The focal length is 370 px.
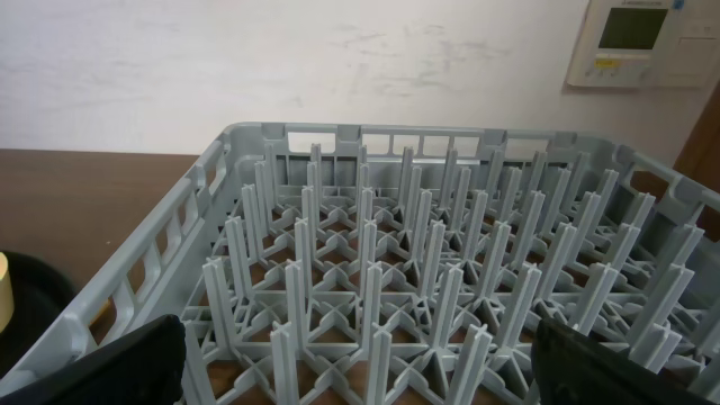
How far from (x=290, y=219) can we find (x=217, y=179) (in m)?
0.092

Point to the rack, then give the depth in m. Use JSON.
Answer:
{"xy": [371, 280], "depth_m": 0.245}

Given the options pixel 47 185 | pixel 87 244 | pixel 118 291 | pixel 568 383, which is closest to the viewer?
pixel 568 383

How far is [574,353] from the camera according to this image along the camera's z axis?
0.252 ft

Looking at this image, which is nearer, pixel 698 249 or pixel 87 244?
pixel 698 249

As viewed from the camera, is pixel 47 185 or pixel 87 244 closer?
pixel 87 244

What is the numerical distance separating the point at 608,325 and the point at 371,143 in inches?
13.50

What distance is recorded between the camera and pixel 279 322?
0.961ft

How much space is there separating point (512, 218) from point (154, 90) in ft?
1.851

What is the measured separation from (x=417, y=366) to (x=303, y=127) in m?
0.312

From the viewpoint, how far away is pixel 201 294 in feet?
1.059

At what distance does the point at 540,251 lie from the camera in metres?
0.395

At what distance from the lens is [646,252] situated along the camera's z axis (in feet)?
1.294

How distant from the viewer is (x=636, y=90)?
59.0 cm

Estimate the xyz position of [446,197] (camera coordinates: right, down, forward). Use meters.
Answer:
(0.113, -0.005, 0.463)

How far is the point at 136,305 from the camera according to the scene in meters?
0.238

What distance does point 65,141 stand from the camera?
0.612m

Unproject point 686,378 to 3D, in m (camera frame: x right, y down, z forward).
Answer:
(0.242, 0.130, 0.266)
